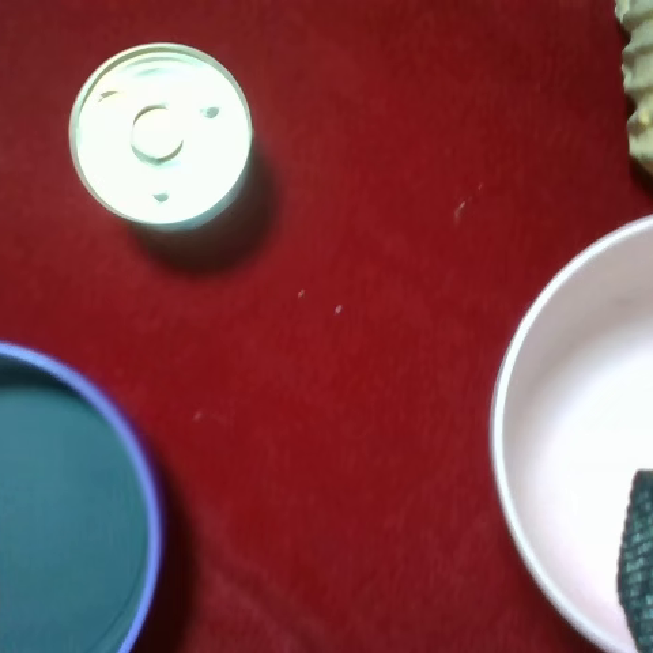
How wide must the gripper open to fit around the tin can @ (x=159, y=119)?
68 mm
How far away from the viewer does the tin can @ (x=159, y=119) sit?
316 mm
